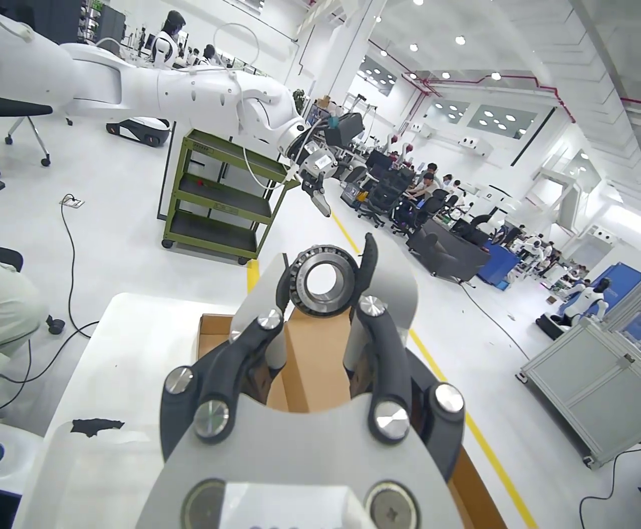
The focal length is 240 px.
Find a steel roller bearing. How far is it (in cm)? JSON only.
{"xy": [334, 302], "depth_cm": 12.3}
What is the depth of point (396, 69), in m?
6.338
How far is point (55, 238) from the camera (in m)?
1.295
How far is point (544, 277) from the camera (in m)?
4.645
